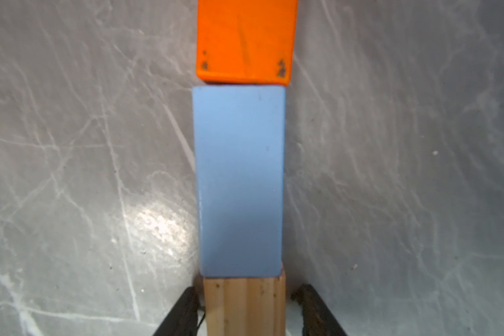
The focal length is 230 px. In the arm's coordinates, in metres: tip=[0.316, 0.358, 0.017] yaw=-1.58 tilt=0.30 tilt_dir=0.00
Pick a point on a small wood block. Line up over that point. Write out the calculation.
Small wood block: at (246, 315)
Where the gripper would land: (252, 299)
Error right in the picture ≈ -0.002 m
Error up in the picture ≈ 0.004 m
Picture right, in the arm's axes = (cos(yaw), sin(yaw)) = (cos(-1.58), sin(-1.58)) = (-0.009, -1.000)
Picture up, in the arm's axes = (-sin(yaw), cos(yaw)) = (1.000, -0.009)
Move = error right × picture right + error up × picture up = -0.002 × (-0.009, -1.000) + 0.004 × (1.000, -0.009) = (0.004, 0.002) m
Target = tip + move = (0.316, 0.358) + (0.004, 0.002) = (0.320, 0.360) m
Distance to move = √(0.004² + 0.002²) = 0.004 m
Lined up to begin with (within 0.02 m)? 0.004 < 0.02, so yes
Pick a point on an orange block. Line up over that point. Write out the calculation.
Orange block: at (246, 26)
Where the gripper would land: (252, 299)
Error right in the picture ≈ -0.002 m
Error up in the picture ≈ 0.094 m
Picture right, in the arm's axes = (cos(yaw), sin(yaw)) = (cos(-1.58), sin(-1.58)) = (-0.009, -1.000)
Picture up, in the arm's axes = (-sin(yaw), cos(yaw)) = (1.000, -0.009)
Move = error right × picture right + error up × picture up = -0.002 × (-0.009, -1.000) + 0.094 × (1.000, -0.009) = (0.094, 0.001) m
Target = tip + move = (0.316, 0.358) + (0.094, 0.001) = (0.410, 0.359) m
Distance to move = √(0.094² + 0.001²) = 0.094 m
Lined up to begin with (within 0.02 m)? 0.094 ≥ 0.02, so no
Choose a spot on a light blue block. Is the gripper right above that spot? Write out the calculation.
Light blue block: at (240, 183)
Where the gripper would land: (252, 299)
Error right in the picture ≈ -0.003 m
Error up in the picture ≈ 0.050 m
Picture right, in the arm's axes = (cos(yaw), sin(yaw)) = (cos(-1.58), sin(-1.58)) = (-0.009, -1.000)
Picture up, in the arm's axes = (-sin(yaw), cos(yaw)) = (1.000, -0.009)
Move = error right × picture right + error up × picture up = -0.003 × (-0.009, -1.000) + 0.050 × (1.000, -0.009) = (0.050, 0.003) m
Target = tip + move = (0.316, 0.358) + (0.050, 0.003) = (0.366, 0.361) m
Distance to move = √(0.050² + 0.003²) = 0.050 m
Lined up (within 0.02 m)? 0.050 ≥ 0.02, so no
